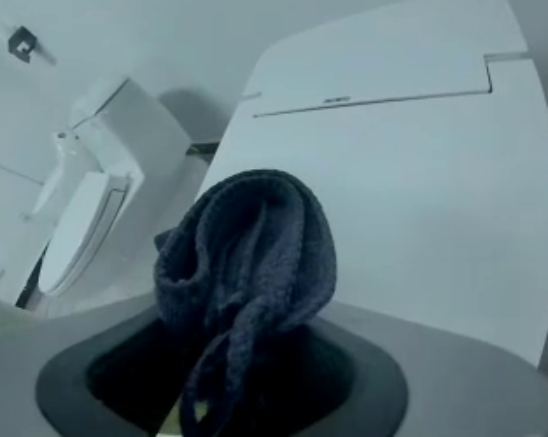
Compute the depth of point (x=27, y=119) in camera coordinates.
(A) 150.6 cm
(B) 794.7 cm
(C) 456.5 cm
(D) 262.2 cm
A
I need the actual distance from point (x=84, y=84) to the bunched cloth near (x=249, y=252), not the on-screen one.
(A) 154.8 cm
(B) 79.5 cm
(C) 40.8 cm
A
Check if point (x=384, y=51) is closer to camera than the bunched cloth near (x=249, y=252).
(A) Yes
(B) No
B
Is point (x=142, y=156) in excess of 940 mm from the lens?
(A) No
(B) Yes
A
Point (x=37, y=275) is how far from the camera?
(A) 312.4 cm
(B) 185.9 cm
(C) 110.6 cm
B
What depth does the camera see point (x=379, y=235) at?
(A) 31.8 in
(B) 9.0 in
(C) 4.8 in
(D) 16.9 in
B
